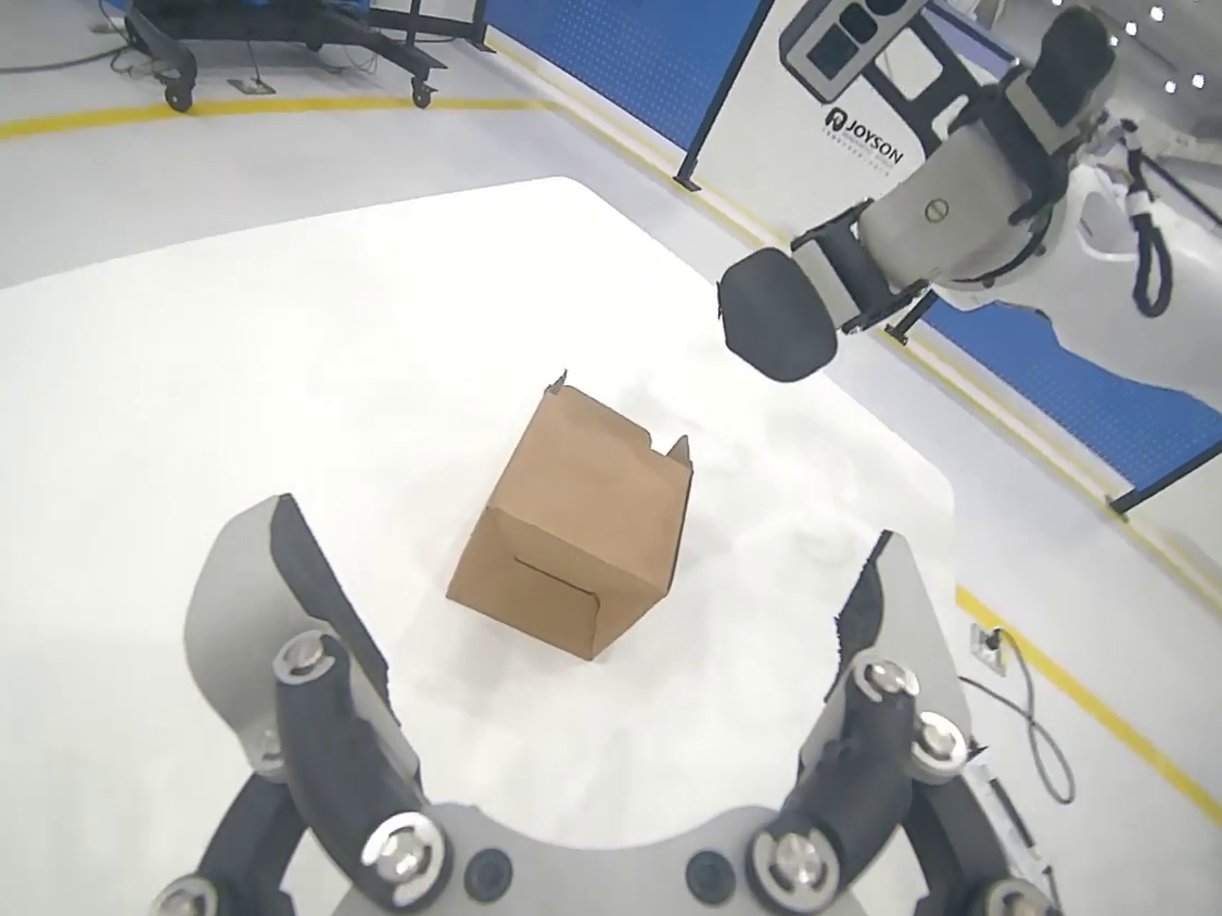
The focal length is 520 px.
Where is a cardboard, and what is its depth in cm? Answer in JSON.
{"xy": [571, 550], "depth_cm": 20.6}
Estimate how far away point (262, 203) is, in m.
1.327
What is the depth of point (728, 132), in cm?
261.3
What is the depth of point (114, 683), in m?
0.172
